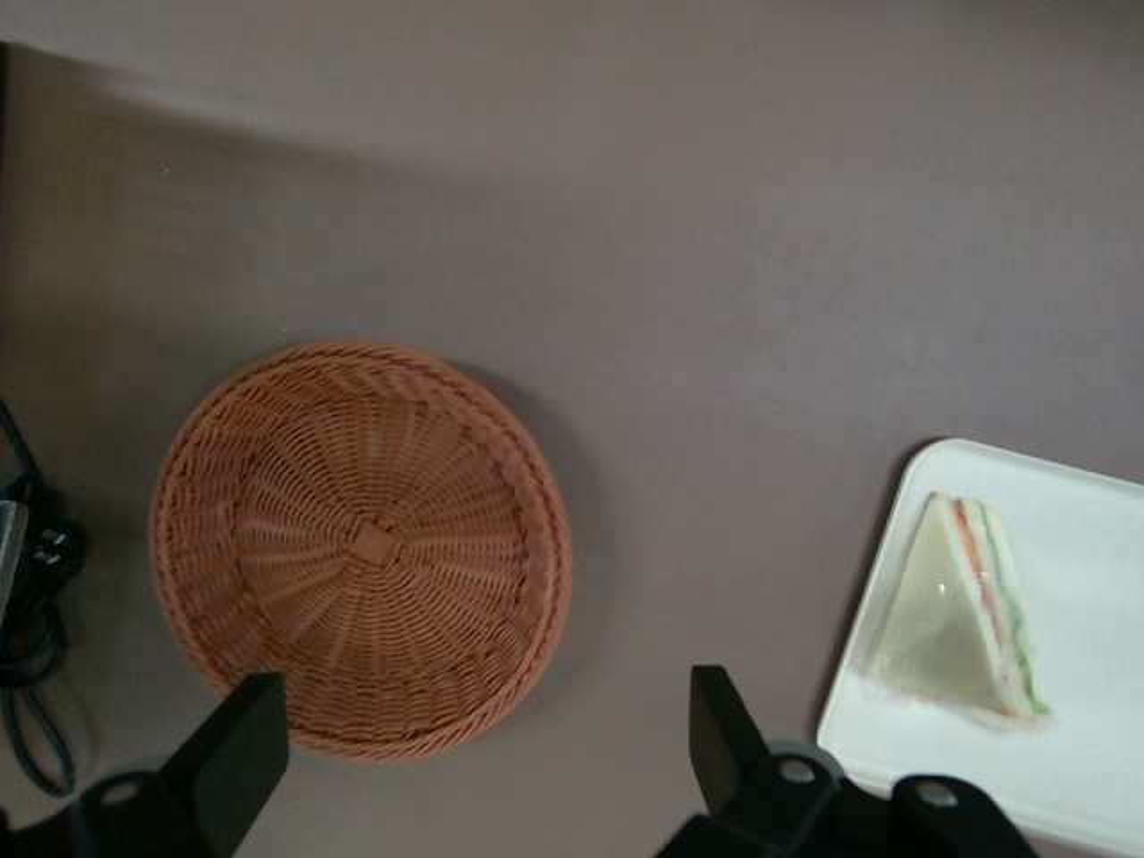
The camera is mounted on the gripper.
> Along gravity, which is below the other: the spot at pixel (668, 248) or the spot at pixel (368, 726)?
The spot at pixel (668, 248).
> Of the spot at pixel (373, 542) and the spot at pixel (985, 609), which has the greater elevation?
The spot at pixel (985, 609).
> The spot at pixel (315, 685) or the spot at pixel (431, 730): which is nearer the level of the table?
The spot at pixel (315, 685).
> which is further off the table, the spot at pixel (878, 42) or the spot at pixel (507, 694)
The spot at pixel (507, 694).
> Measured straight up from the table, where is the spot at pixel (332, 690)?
21 mm.
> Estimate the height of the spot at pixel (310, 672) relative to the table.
16 mm.
